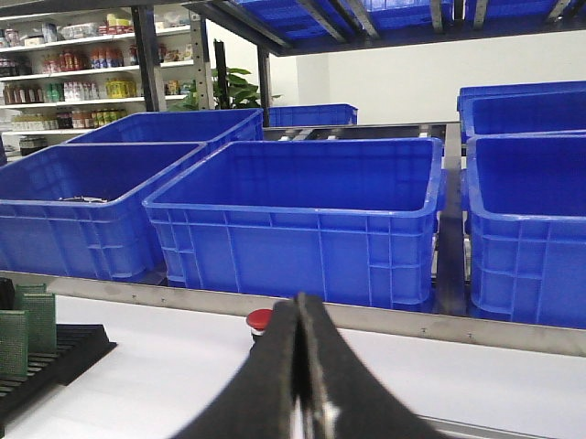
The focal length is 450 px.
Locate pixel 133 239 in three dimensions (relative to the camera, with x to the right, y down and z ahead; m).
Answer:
(-0.264, 0.047, 0.727)

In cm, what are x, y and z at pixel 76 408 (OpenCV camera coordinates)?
(-24.4, 22.0, 50.2)

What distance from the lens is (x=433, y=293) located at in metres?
0.603

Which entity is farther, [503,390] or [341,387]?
[503,390]

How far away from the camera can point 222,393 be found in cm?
7.4

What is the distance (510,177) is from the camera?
745mm

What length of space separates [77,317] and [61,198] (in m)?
0.459

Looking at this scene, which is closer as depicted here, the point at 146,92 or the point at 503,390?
the point at 503,390

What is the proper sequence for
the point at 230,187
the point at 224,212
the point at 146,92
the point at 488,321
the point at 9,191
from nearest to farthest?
1. the point at 488,321
2. the point at 224,212
3. the point at 230,187
4. the point at 9,191
5. the point at 146,92

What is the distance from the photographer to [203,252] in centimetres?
65.6

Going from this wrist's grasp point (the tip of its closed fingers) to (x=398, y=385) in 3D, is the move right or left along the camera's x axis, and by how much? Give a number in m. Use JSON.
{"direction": "right", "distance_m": 0.113}

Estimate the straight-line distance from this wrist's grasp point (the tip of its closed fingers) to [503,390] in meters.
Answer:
0.454

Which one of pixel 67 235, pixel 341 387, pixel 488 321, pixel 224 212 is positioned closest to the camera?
pixel 341 387

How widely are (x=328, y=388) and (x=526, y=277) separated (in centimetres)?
50.7

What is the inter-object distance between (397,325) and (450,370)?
88mm

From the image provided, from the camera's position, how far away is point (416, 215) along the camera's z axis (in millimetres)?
520

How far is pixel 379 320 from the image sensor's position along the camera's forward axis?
59.2 cm

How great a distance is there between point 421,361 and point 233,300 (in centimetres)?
27.8

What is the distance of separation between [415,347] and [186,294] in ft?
1.133

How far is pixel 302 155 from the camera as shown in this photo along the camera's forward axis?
873 millimetres

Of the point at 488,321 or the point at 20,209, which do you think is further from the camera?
the point at 20,209

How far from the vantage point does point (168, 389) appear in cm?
52.3

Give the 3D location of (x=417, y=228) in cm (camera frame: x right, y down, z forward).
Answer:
(14.3, 2.2, 52.9)

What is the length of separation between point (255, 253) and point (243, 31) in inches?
53.99

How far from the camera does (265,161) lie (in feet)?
2.935

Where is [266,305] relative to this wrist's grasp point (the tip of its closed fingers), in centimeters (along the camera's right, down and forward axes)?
(-4.4, 10.6, 53.0)

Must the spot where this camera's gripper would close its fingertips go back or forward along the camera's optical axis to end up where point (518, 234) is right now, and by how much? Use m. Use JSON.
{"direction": "forward", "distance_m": 0.375}
